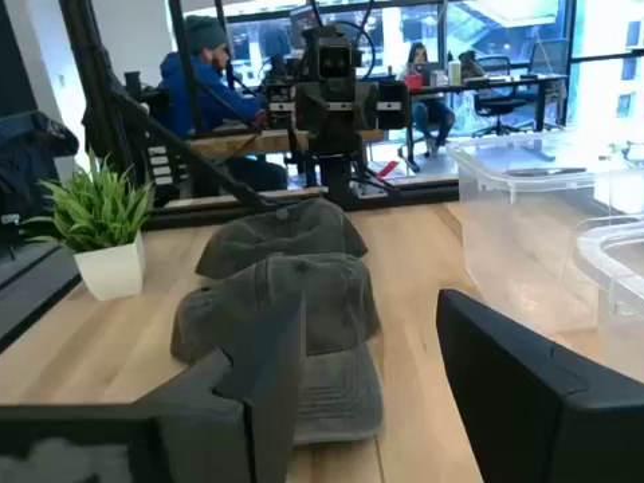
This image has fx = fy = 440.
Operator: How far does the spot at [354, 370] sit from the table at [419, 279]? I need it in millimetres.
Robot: 199 mm.
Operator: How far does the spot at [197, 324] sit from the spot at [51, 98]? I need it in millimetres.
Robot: 3344 mm.
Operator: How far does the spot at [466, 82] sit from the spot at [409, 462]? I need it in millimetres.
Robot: 4065 mm.
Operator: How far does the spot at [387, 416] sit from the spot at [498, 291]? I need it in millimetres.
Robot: 174 mm.
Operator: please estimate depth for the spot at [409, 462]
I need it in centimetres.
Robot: 27.6 cm.
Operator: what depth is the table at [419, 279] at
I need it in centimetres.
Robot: 50.3 cm.
